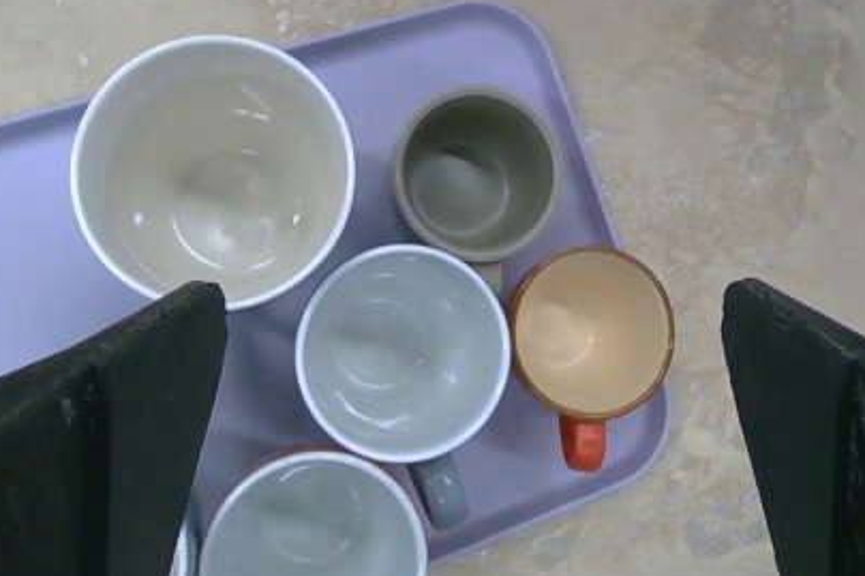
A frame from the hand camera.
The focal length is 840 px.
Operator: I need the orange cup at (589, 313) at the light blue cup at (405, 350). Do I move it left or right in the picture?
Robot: left
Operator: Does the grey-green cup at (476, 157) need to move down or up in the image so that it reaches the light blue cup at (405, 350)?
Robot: down
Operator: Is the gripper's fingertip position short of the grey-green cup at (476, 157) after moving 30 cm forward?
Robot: no
